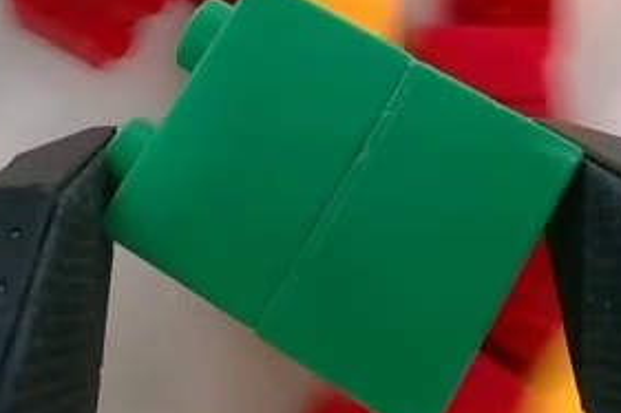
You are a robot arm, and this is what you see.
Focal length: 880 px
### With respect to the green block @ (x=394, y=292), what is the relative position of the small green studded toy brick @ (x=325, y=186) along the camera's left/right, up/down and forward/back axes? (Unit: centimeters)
1 left; 1 up; 0 forward

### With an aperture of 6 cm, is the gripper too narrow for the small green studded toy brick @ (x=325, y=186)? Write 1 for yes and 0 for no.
0

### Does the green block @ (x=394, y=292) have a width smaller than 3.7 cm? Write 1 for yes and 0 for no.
1

